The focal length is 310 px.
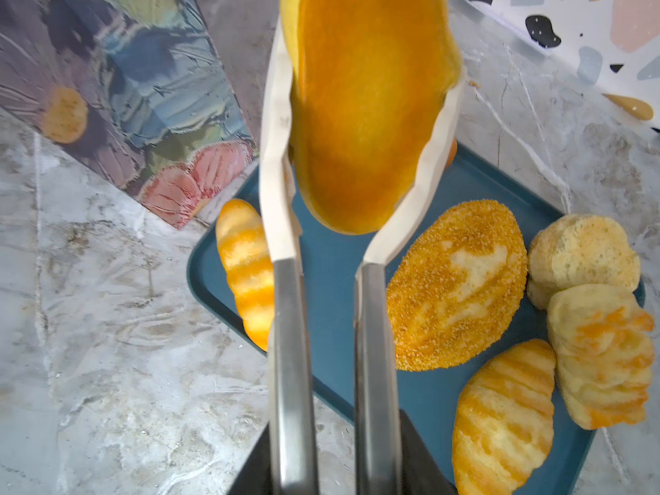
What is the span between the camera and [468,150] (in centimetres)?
31.6

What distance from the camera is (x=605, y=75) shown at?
363 mm

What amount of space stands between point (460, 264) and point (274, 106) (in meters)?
0.197

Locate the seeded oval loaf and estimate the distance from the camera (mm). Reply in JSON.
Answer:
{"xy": [458, 284], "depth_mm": 231}

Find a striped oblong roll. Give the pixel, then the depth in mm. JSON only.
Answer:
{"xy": [245, 273], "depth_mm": 254}

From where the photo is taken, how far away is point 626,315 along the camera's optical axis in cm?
20.3

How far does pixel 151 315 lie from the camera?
28.5 centimetres

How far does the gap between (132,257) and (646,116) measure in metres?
0.602

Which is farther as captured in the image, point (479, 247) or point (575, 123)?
point (575, 123)

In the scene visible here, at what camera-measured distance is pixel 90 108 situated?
16.7cm

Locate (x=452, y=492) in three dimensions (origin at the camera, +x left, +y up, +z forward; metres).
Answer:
(-0.026, -0.048, 0.062)

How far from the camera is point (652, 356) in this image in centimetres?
21.1

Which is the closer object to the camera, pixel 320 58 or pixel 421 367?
pixel 320 58

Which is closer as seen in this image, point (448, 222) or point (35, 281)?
point (448, 222)

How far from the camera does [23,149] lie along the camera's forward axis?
0.316 meters

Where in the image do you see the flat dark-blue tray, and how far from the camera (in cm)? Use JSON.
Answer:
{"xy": [425, 396], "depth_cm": 26.9}

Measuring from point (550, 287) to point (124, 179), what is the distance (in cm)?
34.2

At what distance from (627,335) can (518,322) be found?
0.267 ft

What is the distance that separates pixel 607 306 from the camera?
0.686 ft

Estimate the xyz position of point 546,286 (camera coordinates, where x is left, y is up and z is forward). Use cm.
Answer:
(-19.1, -3.2, 26.3)
